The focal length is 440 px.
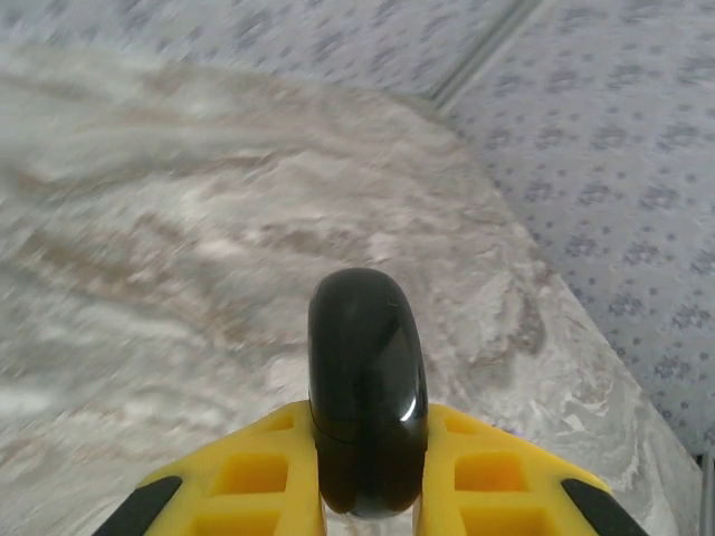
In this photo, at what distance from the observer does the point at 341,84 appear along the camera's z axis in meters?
0.622

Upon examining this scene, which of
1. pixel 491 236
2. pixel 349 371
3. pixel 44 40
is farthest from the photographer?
pixel 491 236

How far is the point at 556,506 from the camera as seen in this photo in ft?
0.184

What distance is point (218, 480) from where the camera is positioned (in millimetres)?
63

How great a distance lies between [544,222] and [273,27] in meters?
0.527

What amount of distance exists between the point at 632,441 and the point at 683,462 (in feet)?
0.418

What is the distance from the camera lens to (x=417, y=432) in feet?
0.232

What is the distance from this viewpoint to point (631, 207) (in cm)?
66.3

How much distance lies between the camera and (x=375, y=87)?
0.681m

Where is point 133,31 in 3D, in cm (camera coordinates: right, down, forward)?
(-20.2, -20.9, 38.2)

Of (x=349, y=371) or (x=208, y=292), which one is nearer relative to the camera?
(x=349, y=371)

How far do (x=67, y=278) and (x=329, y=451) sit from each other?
0.242 metres

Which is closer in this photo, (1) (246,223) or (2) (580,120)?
(1) (246,223)

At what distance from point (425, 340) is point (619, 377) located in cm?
38.2

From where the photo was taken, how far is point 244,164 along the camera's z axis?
387 mm

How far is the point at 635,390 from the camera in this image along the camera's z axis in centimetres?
62.7

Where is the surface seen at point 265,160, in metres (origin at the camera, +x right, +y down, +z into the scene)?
(-0.091, -0.101, 0.407)

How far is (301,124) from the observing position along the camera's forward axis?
475 millimetres

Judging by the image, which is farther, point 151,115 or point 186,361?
point 151,115

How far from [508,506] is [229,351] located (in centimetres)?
25.2

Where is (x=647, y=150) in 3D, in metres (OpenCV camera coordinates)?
(0.417, -0.174, 0.636)

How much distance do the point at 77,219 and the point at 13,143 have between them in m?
0.063

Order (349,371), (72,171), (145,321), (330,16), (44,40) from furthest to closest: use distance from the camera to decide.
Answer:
(330,16) > (44,40) > (72,171) > (145,321) > (349,371)
